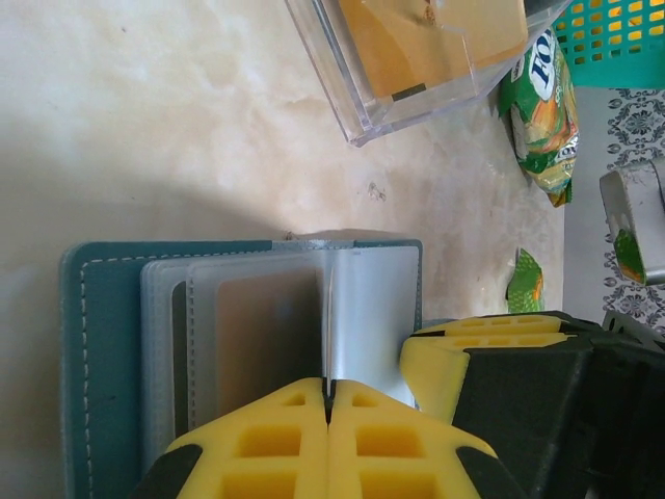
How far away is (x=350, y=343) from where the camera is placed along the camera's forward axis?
0.14 m

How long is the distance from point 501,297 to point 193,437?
29.5 centimetres

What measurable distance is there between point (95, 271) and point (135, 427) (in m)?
0.03

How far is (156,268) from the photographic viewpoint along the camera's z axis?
0.284 ft

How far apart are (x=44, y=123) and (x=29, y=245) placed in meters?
0.03

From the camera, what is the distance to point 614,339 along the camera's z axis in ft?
0.44

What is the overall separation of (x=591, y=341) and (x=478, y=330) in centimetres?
4.6

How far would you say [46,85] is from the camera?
8.1 centimetres

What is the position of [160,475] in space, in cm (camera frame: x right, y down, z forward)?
(-2.3, 3.0, 5.5)

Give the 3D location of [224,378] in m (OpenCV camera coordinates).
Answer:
(-0.025, 0.031, 0.100)

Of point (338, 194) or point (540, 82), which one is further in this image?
point (540, 82)

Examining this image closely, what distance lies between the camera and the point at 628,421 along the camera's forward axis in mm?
125

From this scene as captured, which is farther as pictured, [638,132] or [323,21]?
[638,132]

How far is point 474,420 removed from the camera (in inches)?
5.55

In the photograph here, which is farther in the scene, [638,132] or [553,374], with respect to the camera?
[638,132]

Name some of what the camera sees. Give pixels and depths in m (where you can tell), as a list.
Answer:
- card holder [105, 344]: 0.081 m
- clear tray [416, 109]
- tan card [265, 333]: 0.112 m

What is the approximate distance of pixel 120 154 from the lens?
92 millimetres

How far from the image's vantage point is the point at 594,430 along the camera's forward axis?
0.424 ft
